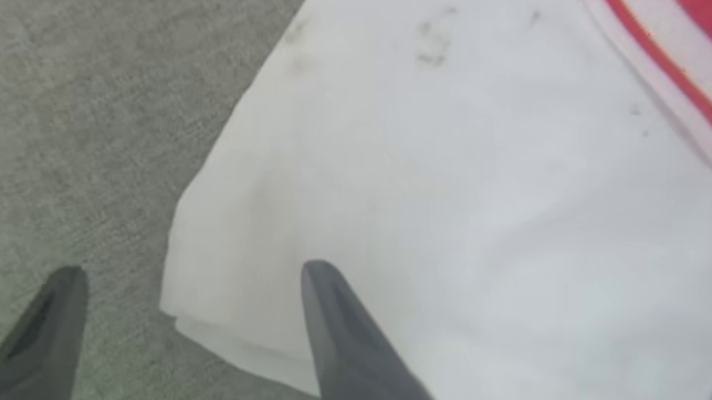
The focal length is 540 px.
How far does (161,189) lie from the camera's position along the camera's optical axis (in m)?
0.111

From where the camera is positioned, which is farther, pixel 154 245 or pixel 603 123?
pixel 603 123

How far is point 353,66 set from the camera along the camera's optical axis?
4.89 inches

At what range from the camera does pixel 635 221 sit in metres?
0.143

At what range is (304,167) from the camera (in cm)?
12.0

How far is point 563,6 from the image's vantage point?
13.9 cm

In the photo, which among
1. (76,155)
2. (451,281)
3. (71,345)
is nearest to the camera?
(71,345)

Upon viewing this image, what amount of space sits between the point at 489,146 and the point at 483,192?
0.034 ft

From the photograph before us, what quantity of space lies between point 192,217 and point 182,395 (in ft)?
0.127

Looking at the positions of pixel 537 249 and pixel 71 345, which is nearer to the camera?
pixel 71 345

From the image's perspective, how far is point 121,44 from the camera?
111mm

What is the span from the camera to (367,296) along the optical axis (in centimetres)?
12.3

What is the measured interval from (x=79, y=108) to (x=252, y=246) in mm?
48

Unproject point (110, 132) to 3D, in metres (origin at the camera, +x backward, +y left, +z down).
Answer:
(-0.109, 0.052, -0.015)

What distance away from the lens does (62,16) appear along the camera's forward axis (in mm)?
108

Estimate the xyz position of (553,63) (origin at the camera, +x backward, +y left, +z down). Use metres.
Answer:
(-0.138, -0.043, -0.030)

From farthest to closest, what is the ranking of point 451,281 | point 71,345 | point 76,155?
point 451,281 → point 76,155 → point 71,345

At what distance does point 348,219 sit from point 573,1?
0.234 ft

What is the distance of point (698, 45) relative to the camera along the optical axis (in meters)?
0.147

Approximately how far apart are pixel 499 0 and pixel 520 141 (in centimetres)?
3.2

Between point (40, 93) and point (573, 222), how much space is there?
0.123 metres

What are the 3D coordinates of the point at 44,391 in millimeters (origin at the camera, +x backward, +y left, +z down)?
(-69, 44, 28)
